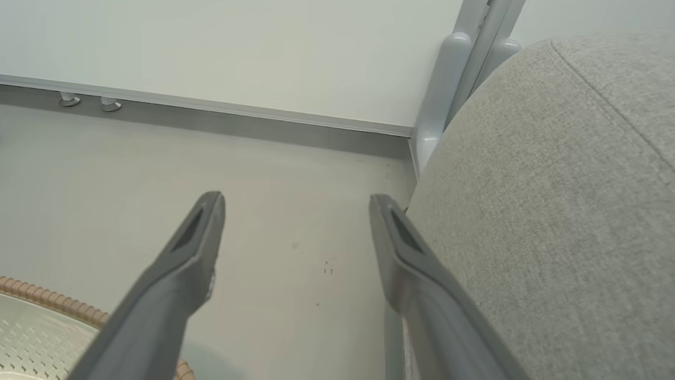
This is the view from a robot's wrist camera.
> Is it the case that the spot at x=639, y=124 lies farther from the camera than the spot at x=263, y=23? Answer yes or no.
No.
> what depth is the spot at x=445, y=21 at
49.8 centimetres.
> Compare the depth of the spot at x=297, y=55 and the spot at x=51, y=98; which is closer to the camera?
The spot at x=297, y=55.
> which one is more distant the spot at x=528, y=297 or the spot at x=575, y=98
The spot at x=575, y=98.
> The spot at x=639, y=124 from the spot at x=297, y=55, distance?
44.2 centimetres.
